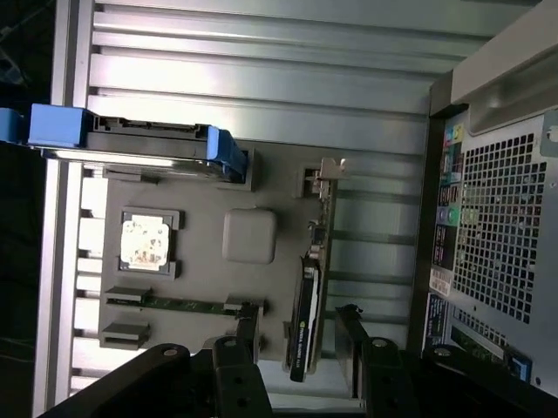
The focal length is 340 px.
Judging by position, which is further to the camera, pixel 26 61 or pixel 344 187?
pixel 26 61

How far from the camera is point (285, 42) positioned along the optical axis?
329 millimetres

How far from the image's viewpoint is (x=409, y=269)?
334 mm

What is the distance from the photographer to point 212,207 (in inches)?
12.96

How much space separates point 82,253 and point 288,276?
0.210 metres

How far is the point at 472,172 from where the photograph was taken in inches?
10.25

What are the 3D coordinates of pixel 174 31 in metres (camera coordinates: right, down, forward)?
(-0.101, -0.177, 0.332)

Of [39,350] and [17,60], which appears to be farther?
[17,60]

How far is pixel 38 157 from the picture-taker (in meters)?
1.188

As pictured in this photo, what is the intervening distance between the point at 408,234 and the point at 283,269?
0.412 ft

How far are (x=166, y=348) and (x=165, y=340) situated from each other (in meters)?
0.261

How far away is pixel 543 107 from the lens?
190 millimetres

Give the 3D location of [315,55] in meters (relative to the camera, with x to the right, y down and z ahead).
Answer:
(0.036, -0.152, 0.329)

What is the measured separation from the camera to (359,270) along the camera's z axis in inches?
13.21

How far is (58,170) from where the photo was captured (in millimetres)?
338

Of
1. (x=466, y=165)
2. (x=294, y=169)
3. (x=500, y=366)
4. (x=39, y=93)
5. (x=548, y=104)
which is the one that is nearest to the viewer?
(x=548, y=104)

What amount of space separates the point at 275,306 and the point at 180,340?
0.323ft

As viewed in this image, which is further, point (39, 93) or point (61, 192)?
point (39, 93)

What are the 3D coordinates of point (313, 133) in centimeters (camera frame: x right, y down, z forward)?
(3.4, -7.7, 33.2)

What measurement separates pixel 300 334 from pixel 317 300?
3.0 centimetres

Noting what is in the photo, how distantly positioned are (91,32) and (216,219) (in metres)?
0.224

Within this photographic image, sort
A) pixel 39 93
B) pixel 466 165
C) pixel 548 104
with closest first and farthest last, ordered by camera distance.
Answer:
pixel 548 104, pixel 466 165, pixel 39 93

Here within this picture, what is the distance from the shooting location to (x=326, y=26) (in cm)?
32.7
